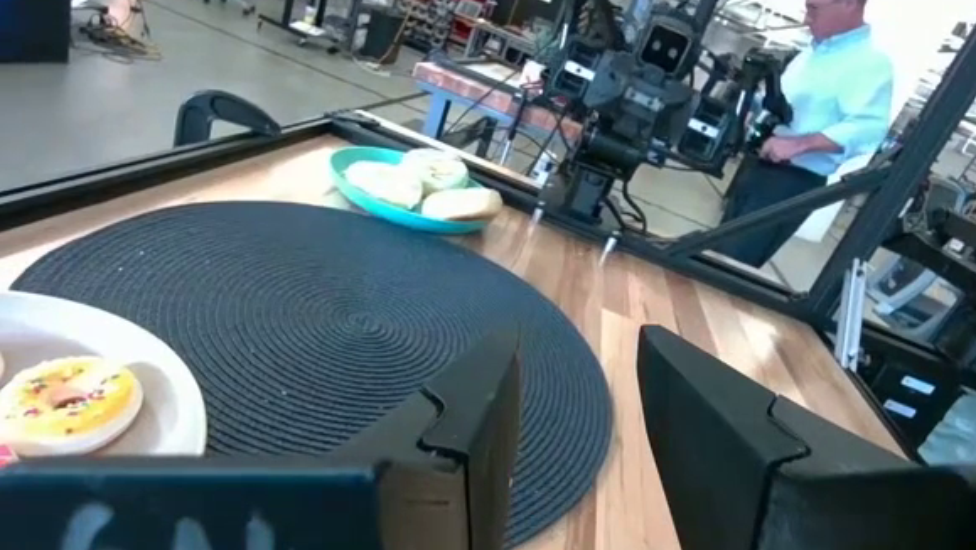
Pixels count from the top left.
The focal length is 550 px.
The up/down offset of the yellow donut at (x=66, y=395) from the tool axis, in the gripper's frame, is 0.077 meters down.
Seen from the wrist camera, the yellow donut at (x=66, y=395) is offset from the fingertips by 0.210 meters left.
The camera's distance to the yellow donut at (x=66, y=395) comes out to 0.226 meters.
